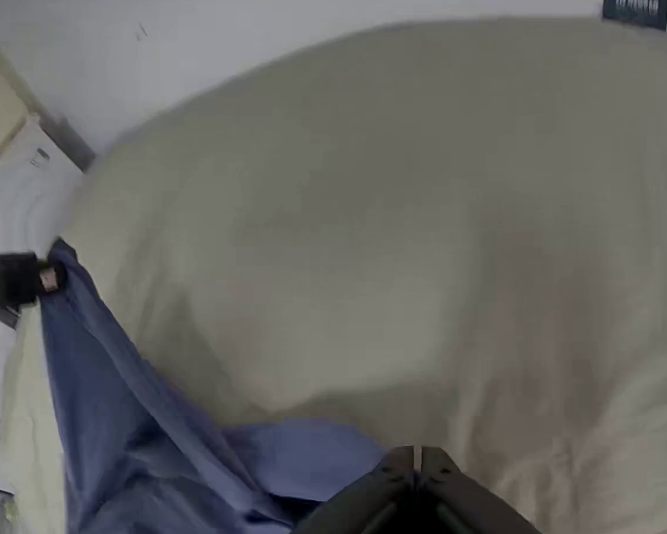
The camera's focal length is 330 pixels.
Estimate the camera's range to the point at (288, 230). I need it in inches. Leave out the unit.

14.0

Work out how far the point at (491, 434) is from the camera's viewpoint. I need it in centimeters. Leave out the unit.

18.2

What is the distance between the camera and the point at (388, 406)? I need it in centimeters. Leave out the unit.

22.3

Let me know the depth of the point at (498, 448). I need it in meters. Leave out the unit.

0.175

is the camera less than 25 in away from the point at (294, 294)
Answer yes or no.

Yes.

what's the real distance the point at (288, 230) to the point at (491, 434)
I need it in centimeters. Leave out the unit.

27.4

